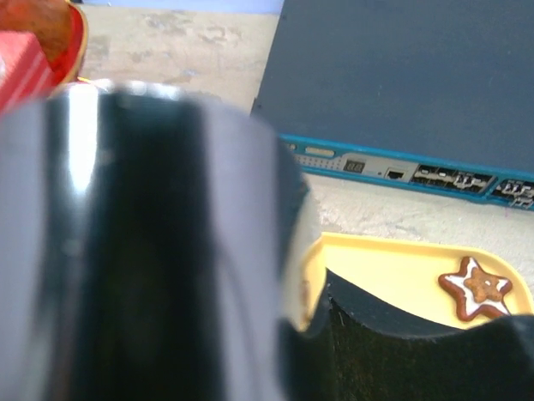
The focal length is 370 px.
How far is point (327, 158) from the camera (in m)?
0.326
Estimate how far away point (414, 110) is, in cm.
33.3
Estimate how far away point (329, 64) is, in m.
0.371
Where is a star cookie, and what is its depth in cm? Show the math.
Position in the image: (478, 289)
Opposite edges: (456, 303), (501, 277)
Apparent size = √((501 - 456)² + (303 - 277)²) = 52 px
Actual size ≈ 3.9 cm
Depth = focal length · actual size / apparent size = 370 · 3.9 / 52 = 27.8 cm
